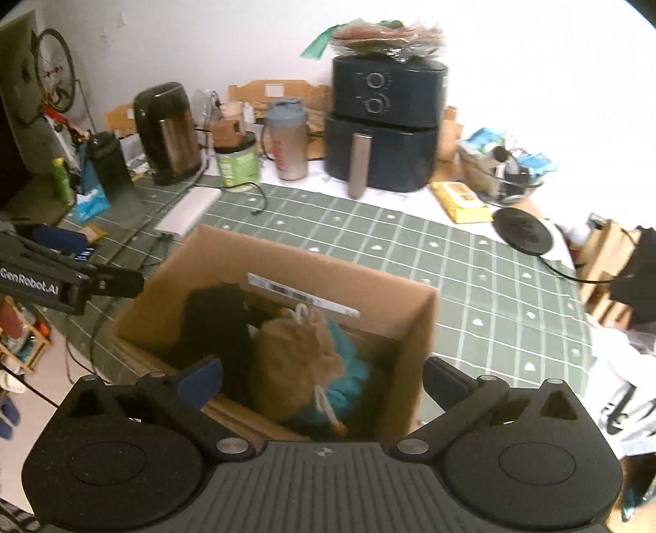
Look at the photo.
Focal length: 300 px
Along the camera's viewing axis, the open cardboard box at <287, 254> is 29 centimetres out.
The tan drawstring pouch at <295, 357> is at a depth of 25 centimetres.
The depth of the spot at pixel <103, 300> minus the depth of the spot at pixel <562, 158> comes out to -20 centimetres.
